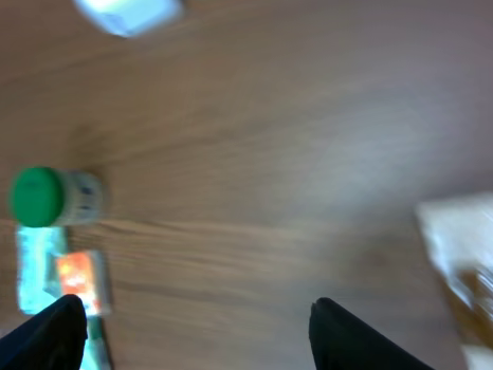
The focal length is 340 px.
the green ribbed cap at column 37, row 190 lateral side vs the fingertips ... left
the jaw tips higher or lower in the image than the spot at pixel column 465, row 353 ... higher
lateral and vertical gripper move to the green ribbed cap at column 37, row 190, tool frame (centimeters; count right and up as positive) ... -17, -8
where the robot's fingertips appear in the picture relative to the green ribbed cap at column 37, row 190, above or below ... below
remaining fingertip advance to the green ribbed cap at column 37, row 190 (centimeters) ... 25
